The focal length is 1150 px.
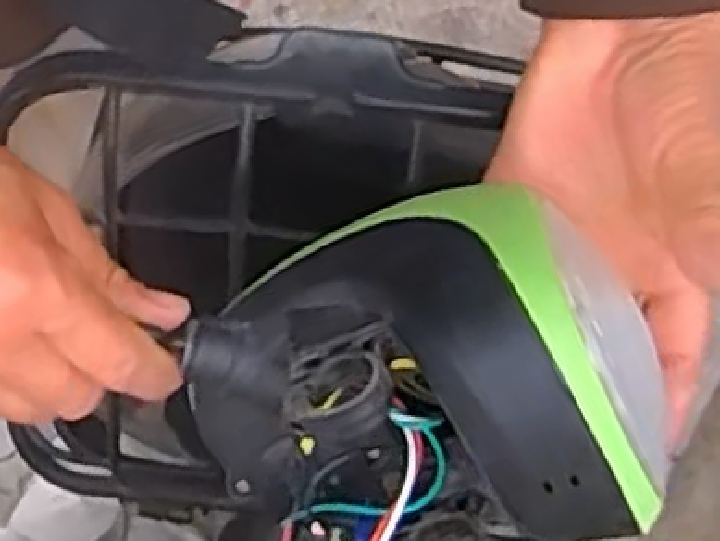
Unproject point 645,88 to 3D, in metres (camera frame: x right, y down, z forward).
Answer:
(0.089, -0.058, 0.369)

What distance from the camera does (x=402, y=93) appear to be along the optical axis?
45.5cm

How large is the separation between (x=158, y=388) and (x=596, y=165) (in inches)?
6.55

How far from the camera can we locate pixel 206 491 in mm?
610

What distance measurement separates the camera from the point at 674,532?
132.2 cm

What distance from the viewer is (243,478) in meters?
0.417

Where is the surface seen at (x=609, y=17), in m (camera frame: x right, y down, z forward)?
(0.082, -0.084, 0.384)

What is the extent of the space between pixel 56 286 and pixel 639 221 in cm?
19.5

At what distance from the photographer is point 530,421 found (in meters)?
0.328

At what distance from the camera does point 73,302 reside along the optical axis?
34.8cm

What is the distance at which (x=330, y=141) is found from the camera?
0.550 metres

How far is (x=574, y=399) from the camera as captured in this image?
0.323m

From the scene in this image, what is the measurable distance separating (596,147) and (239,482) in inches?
6.75

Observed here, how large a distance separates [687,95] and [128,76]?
8.24 inches

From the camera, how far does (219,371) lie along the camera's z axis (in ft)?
1.264

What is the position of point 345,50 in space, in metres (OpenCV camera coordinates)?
(-0.006, -0.089, 0.465)
